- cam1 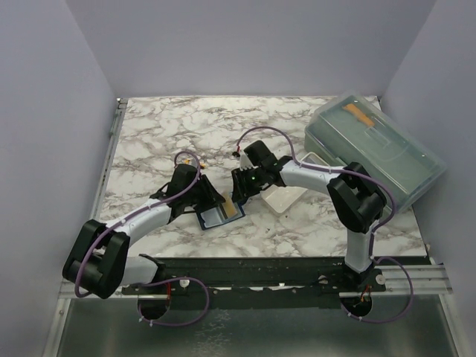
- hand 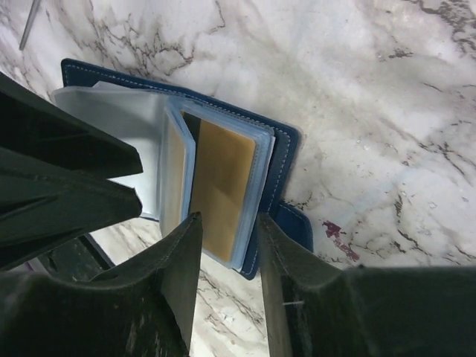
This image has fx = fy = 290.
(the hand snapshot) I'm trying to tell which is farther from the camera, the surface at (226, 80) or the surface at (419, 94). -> surface at (226, 80)
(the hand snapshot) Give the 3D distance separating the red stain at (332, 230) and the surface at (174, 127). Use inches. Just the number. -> 3.9
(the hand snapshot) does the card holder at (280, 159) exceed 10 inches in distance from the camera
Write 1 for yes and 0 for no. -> 0
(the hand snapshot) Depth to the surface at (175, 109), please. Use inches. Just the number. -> 6.3
